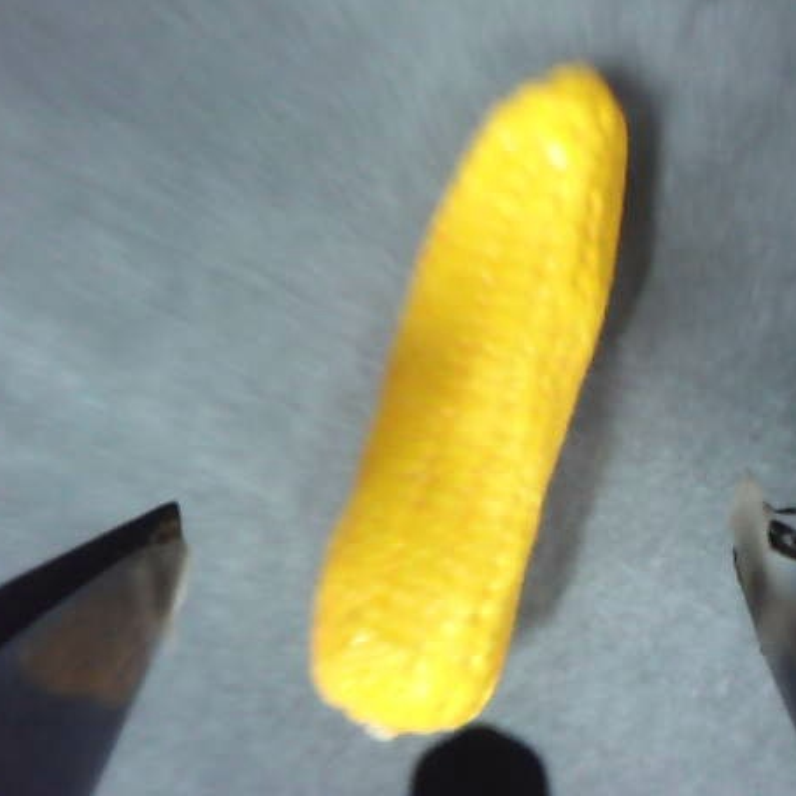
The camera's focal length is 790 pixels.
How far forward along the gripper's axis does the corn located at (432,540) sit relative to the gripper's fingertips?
0.010 meters.
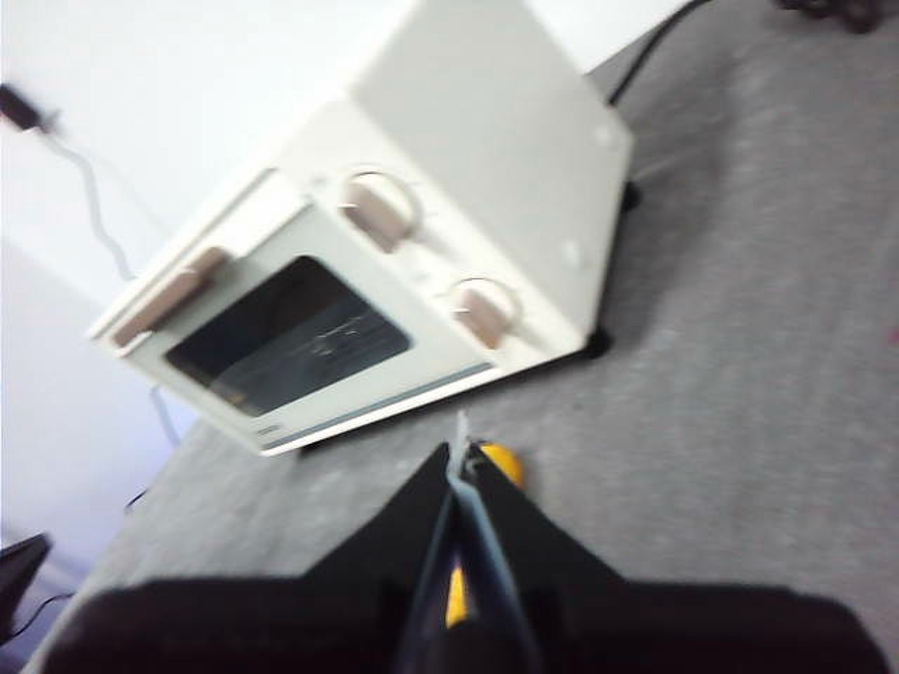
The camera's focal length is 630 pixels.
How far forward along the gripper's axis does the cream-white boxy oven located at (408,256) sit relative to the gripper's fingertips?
0.195 meters.
